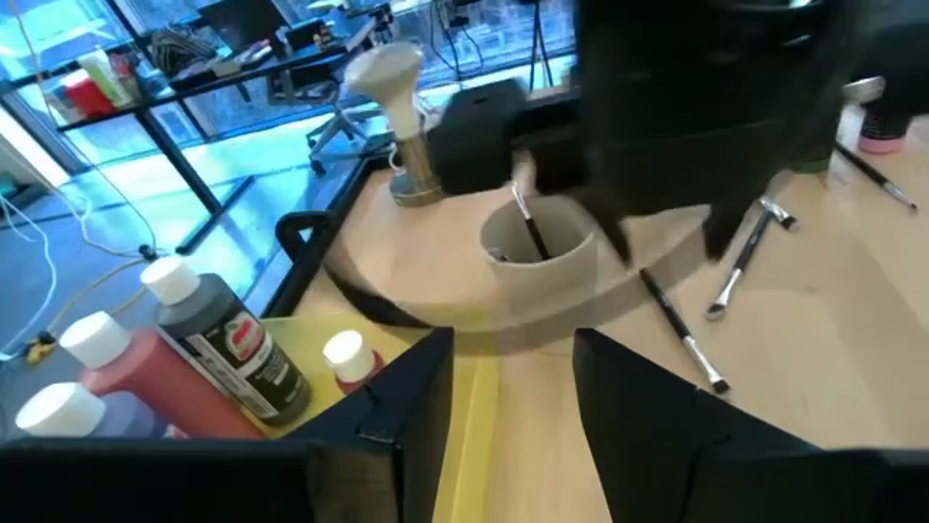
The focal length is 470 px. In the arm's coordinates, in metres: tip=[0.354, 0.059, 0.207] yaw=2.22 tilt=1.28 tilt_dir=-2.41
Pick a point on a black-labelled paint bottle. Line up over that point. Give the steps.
Black-labelled paint bottle: pixel (205, 318)
Spot straight below the gripper: below the picture
Error right in the picture ≈ -0.217 m
Error up in the picture ≈ 0.152 m
Picture right, in the arm's axes = (cos(yaw), sin(yaw)) = (cos(2.22), sin(2.22)) = (-0.605, 0.797)
Picture up, in the arm's axes = (-sin(yaw), cos(yaw)) = (-0.797, -0.605)
Move = error right * picture right + error up * picture up = -0.217 * (-0.605, 0.797) + 0.152 * (-0.797, -0.605) = (0.010, -0.265) m
Target = tip + move = (0.354, 0.059) + (0.010, -0.265) = (0.364, -0.206) m
Length of the move = sqrt(0.010^2 + (-0.265)^2) = 0.265 m
Lined up to begin with (within 0.02 m)? 0.265 >= 0.02, so no
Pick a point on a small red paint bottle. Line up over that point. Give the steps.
Small red paint bottle: pixel (356, 362)
Spot straight below the gripper: below the picture
Error right in the picture ≈ -0.116 m
Error up in the picture ≈ 0.123 m
Picture right, in the arm's axes = (cos(yaw), sin(yaw)) = (cos(2.22), sin(2.22)) = (-0.605, 0.797)
Picture up, in the arm's axes = (-sin(yaw), cos(yaw)) = (-0.797, -0.605)
Move = error right * picture right + error up * picture up = -0.116 * (-0.605, 0.797) + 0.123 * (-0.797, -0.605) = (-0.028, -0.167) m
Target = tip + move = (0.354, 0.059) + (-0.028, -0.167) = (0.326, -0.108) m
Length of the move = sqrt((-0.028)^2 + (-0.167)^2) = 0.169 m
Lined up to begin with (within 0.02 m)? 0.169 >= 0.02, so no
